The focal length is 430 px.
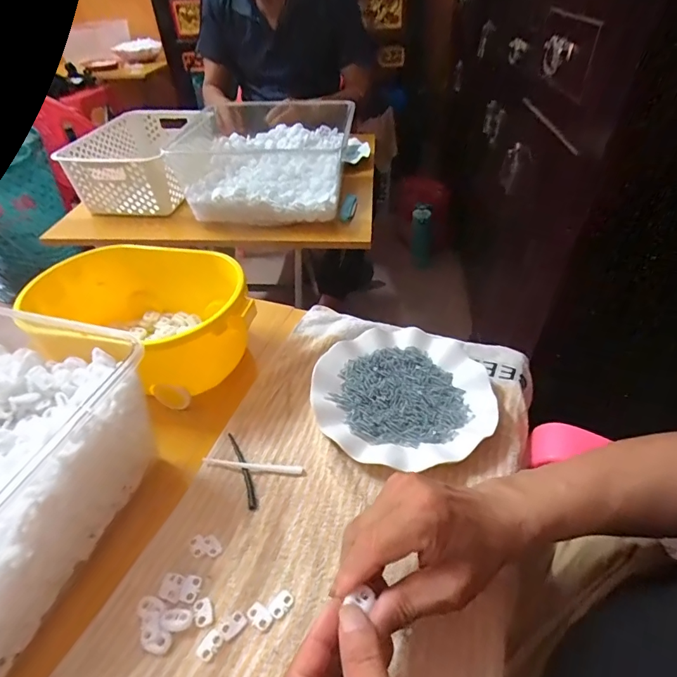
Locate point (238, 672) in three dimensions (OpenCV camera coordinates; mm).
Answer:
(-68, 227, 292)

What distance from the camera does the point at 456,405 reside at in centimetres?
44.3

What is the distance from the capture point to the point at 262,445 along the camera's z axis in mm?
425

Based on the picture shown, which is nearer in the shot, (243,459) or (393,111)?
(243,459)

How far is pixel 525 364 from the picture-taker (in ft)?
1.665

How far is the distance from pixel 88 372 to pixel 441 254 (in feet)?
3.832

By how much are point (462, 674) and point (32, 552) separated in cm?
29.0

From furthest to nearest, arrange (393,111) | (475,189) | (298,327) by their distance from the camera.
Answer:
(393,111) > (475,189) > (298,327)

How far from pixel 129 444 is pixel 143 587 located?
112 millimetres

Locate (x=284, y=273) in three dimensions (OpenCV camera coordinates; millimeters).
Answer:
(-176, -211, 1398)

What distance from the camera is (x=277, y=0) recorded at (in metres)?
1.057

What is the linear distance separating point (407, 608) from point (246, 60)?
1.454m

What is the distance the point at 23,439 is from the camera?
333 millimetres

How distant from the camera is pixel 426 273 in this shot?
140.2cm

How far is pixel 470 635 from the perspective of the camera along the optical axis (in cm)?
29.2

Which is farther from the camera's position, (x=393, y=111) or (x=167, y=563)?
(x=393, y=111)

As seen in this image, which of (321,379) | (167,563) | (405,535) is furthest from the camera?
(321,379)

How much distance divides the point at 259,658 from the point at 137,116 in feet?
3.461

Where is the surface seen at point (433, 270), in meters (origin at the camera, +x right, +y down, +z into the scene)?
(0.306, -0.220, 1.390)

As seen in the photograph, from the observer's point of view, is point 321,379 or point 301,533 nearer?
point 301,533

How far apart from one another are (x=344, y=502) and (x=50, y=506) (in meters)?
0.218

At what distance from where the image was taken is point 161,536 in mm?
375

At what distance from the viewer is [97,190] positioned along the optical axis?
79.1 centimetres
